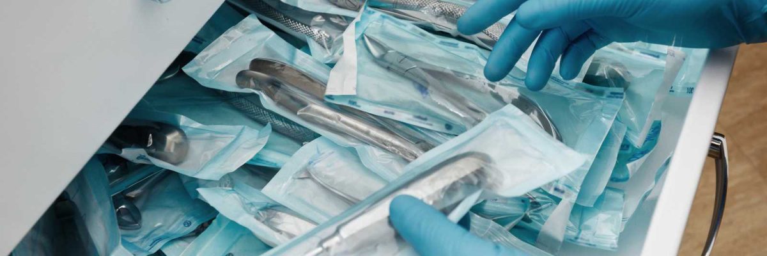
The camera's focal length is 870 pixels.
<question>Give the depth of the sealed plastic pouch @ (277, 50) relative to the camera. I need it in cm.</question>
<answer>Approx. 64.9 centimeters.</answer>
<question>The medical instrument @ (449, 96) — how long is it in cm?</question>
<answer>Approx. 15.6 centimeters.</answer>
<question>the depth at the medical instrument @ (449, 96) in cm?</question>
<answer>Approx. 62.0 centimeters.</answer>
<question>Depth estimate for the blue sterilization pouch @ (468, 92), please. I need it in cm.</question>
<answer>Approx. 62.8 centimeters.</answer>
